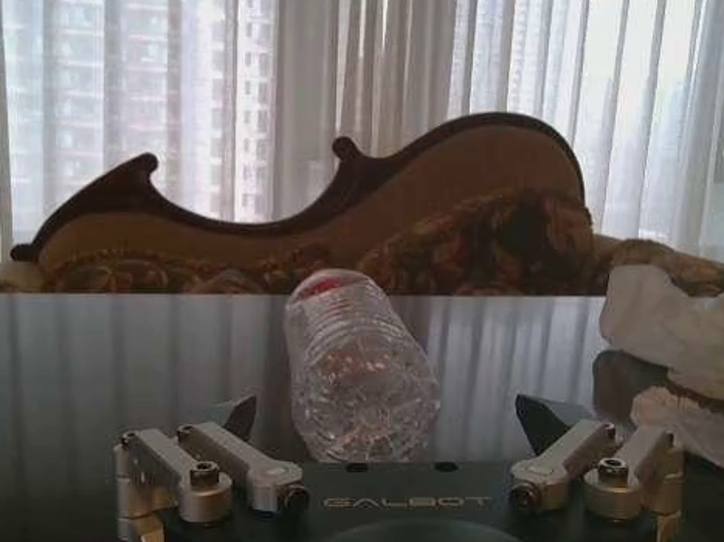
Please tell me the depth of the bottle at column 357, row 375 as seen from the camera. Tell me briefly. From the viewpoint of this photo, the bottle at column 357, row 375 is 0.8 ft away.
How far off is the surface at column 557, row 217 from whoever took this picture? Tell me briefly. The surface at column 557, row 217 is at a depth of 5.4 ft.
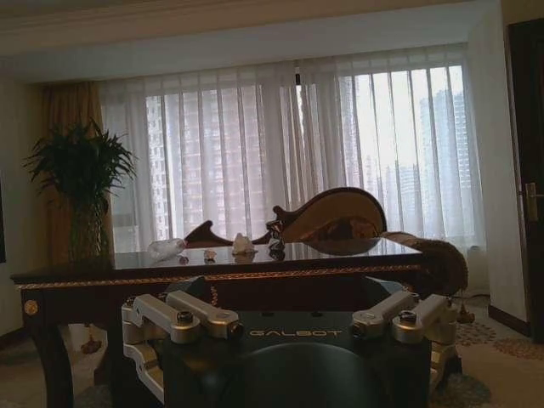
Please tell me the depth of the bottle at column 167, row 247 as seen from the camera. Tell me briefly. From the viewpoint of this photo, the bottle at column 167, row 247 is 3.5 ft away.
How far off is the surface at column 401, row 210 from whoever took this picture? Tell me briefly. The surface at column 401, row 210 is at a depth of 10.1 ft.
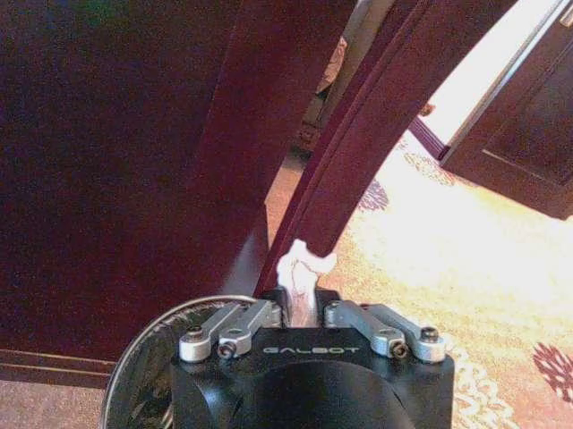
Please tell me the depth of the surface at column 83, row 409 as seen from the camera. Tell me briefly. From the viewpoint of this photo, the surface at column 83, row 409 is 1.5 ft away.
How far off is the surface at column 456, row 325 from whoever took this picture? Tell me briefly. The surface at column 456, row 325 is at a depth of 3.0 ft.
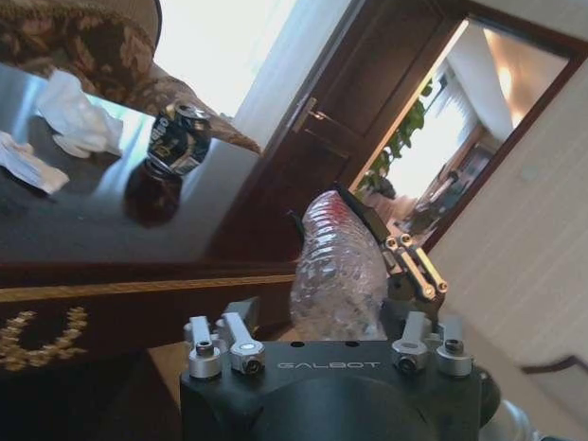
Please tell me the depth of the surface at column 496, row 304 as seen from the camera. Tell me briefly. From the viewpoint of this photo, the surface at column 496, row 304 is 7.2 ft away.
How far off is the surface at column 466, row 125 from whoever took this picture? Tell me briefly. The surface at column 466, row 125 is at a depth of 14.1 ft.
